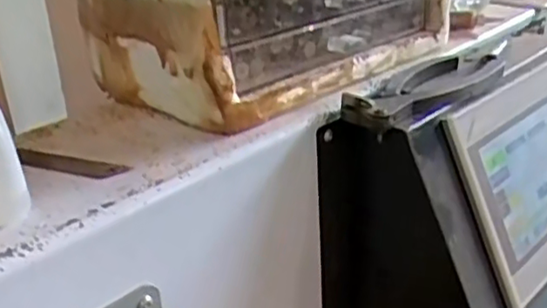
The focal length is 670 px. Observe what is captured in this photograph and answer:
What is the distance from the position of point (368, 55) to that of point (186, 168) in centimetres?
19.6

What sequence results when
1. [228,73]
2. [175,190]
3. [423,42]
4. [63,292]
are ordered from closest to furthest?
[63,292] → [175,190] → [228,73] → [423,42]

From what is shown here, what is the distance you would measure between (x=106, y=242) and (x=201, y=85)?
0.121 meters

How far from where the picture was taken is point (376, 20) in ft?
1.738

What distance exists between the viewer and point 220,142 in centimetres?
41.0

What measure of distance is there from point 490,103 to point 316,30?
14.4 centimetres

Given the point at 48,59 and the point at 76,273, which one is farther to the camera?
the point at 48,59

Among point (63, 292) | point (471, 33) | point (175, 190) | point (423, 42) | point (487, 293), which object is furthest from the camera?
point (471, 33)

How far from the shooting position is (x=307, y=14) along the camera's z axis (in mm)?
476

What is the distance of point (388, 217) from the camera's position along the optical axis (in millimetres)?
485

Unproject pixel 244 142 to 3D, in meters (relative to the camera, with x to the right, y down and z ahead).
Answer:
(-0.018, -0.007, 0.414)

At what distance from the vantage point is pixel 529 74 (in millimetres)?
569

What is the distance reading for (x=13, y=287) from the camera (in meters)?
0.308

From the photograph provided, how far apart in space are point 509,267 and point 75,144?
311 mm

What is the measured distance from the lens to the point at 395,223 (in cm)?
48.8

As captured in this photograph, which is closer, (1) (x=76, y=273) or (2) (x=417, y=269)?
(1) (x=76, y=273)

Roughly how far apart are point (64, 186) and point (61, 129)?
97 millimetres

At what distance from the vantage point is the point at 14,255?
31.0 cm

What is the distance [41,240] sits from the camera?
1.049 ft

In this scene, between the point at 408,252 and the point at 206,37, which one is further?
the point at 408,252

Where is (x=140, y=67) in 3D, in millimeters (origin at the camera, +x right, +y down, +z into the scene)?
(-92, -60, 463)

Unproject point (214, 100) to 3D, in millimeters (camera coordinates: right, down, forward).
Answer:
(-36, -33, 413)

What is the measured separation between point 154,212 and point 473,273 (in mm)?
226
